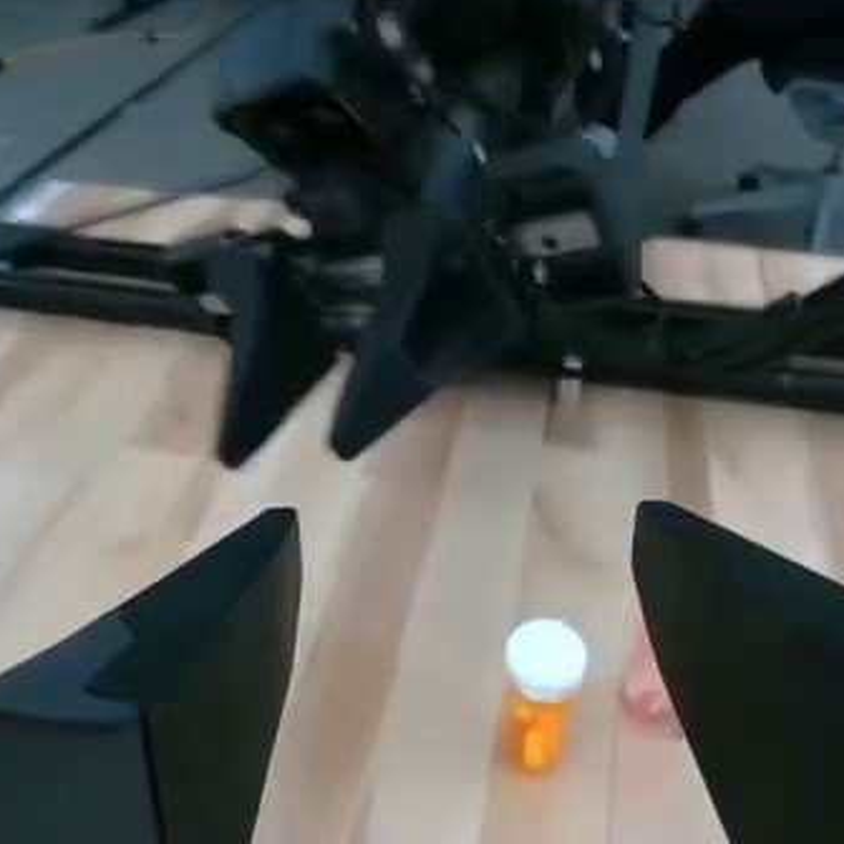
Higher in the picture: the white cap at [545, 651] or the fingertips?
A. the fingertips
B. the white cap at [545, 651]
A. the fingertips

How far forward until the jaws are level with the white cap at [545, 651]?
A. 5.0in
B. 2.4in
A. 5.0in

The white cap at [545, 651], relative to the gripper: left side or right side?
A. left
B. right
B. right

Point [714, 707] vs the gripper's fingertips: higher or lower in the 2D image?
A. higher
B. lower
B. lower

